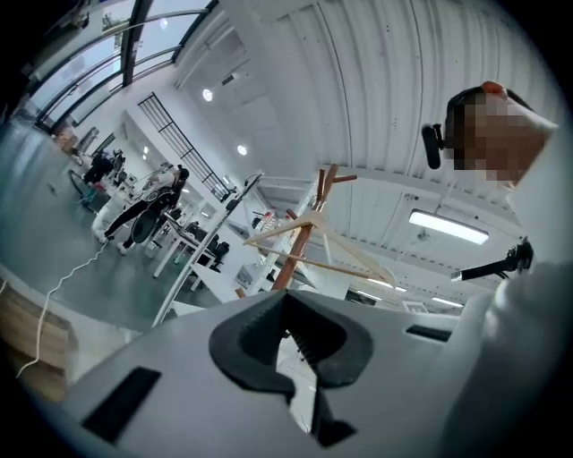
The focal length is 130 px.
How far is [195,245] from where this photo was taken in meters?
1.781

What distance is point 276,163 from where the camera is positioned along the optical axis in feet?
7.457

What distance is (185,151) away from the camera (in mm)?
3844

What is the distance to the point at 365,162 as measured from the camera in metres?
1.424

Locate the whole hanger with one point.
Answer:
[314,234]

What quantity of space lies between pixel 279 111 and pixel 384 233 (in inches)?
106.21

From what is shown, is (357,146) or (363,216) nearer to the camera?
(357,146)

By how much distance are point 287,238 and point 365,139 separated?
55.79 inches

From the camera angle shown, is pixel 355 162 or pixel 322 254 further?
pixel 322 254

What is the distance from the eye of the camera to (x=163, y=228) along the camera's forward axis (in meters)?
2.127

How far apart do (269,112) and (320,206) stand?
6.011ft

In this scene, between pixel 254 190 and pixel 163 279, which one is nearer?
pixel 254 190

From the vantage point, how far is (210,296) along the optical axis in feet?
6.942

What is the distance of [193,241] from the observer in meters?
1.796

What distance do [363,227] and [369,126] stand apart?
190.3cm

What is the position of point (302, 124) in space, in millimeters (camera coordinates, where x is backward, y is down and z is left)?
(-1427, -1275, -203)

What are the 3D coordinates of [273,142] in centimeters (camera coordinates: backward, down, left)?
(-190.0, -132.9, 19.0)

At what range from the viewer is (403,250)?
2.313 m
